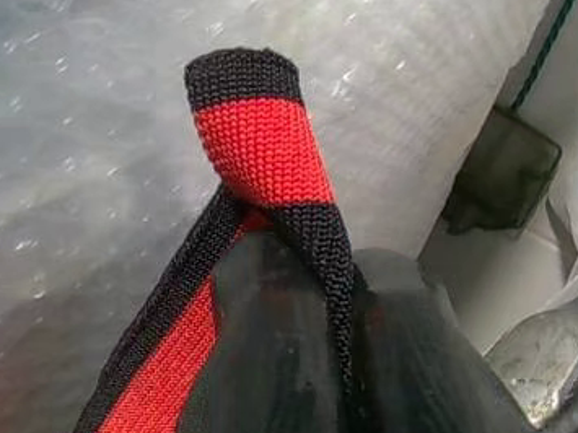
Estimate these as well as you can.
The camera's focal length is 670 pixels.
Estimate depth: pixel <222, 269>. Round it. 9 cm
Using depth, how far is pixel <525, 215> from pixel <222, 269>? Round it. 56 cm
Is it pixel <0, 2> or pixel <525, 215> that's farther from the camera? pixel <525, 215>
